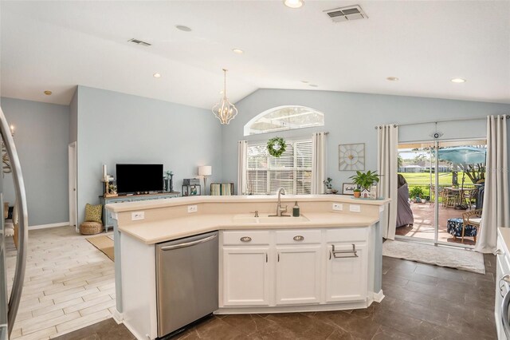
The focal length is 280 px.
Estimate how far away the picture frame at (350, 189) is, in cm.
608.6
